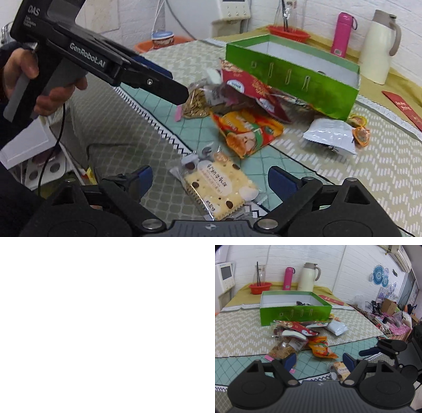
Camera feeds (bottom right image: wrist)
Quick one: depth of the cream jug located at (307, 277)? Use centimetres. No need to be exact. 65 centimetres
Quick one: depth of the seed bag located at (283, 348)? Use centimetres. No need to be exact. 20 centimetres
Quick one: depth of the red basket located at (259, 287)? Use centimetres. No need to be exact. 48 centimetres
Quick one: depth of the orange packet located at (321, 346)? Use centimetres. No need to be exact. 25 centimetres
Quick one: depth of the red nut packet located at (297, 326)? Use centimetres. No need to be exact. 25 centimetres
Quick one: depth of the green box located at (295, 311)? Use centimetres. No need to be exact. 32 centimetres
